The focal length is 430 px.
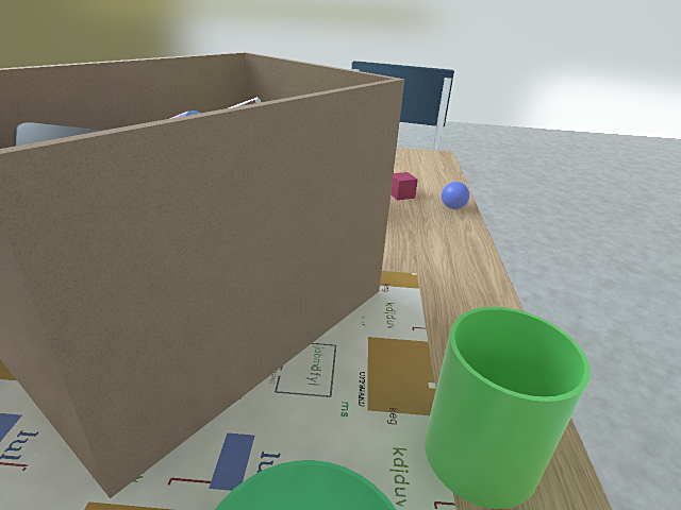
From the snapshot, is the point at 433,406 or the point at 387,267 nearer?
the point at 433,406

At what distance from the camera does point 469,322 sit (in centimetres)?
29.1

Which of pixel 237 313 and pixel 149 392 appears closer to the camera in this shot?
pixel 149 392

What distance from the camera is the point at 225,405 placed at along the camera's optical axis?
33.1cm

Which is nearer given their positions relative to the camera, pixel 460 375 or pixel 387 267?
pixel 460 375

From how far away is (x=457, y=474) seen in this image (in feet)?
0.911

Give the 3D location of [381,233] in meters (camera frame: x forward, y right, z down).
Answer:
(0.432, 0.041, -0.022)

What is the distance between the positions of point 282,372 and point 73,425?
0.158 metres

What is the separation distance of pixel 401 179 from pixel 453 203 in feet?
0.299

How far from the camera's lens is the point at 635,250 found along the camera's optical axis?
7.574 ft

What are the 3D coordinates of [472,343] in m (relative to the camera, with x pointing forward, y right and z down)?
(0.305, 0.093, 0.063)

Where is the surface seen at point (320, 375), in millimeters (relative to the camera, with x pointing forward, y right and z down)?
(368, -17, 103)

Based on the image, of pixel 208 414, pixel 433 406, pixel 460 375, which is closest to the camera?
pixel 460 375

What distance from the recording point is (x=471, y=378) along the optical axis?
0.794ft

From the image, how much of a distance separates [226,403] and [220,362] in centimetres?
4.3

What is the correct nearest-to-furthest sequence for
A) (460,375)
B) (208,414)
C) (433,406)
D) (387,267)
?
(460,375) < (433,406) < (208,414) < (387,267)

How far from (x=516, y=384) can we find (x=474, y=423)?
3.20 inches

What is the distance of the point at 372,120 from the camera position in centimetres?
34.9

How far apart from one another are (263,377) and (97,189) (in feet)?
0.700

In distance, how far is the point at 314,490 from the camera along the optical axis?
0.872ft

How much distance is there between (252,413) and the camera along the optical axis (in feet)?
1.087

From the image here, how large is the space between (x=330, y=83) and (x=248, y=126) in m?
0.182

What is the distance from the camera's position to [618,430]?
1309 millimetres
